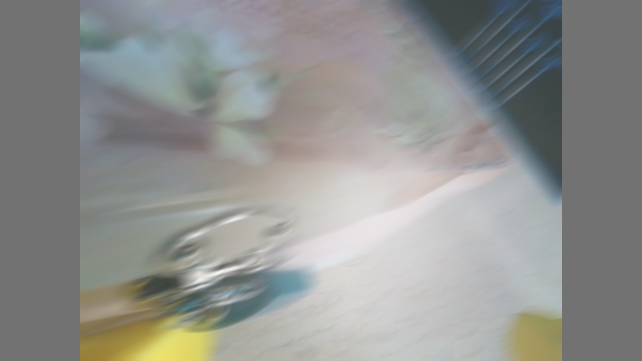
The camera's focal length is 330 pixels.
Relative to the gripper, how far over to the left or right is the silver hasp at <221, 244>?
left 2.3 centimeters

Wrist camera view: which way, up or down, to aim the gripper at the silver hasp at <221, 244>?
up

